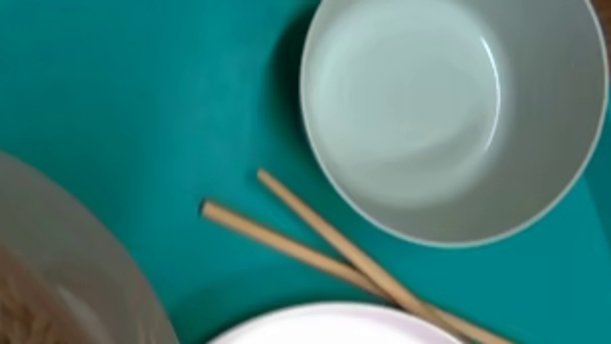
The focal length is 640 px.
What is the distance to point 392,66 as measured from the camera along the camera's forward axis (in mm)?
294

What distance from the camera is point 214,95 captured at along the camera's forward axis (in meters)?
0.28

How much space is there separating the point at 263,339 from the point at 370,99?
0.371 feet

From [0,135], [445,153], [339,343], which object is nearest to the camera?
[0,135]

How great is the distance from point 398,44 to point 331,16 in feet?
0.15

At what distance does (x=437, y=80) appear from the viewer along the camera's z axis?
0.985 feet

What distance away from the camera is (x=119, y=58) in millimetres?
271

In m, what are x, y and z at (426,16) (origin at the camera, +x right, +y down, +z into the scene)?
(0.050, -0.066, 0.296)

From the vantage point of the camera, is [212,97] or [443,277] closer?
[212,97]

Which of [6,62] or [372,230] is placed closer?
[6,62]

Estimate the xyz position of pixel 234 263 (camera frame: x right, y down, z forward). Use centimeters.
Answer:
(-3.1, 4.0, 28.0)

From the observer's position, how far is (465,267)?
305 mm

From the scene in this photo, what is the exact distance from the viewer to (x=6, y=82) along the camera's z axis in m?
0.26

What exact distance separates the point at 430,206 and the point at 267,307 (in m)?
0.08

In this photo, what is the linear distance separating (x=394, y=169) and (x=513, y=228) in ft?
0.18

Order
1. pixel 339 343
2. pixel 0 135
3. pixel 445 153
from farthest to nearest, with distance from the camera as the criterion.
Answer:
pixel 445 153 > pixel 339 343 > pixel 0 135

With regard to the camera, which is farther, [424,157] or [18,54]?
[424,157]

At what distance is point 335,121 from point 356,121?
1.1cm

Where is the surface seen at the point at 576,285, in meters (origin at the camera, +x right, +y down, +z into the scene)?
(0.124, 0.054, 0.319)

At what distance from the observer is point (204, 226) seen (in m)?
0.28

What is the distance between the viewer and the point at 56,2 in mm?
265

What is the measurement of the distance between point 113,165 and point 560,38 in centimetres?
18.7

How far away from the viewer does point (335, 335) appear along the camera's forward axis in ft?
0.91
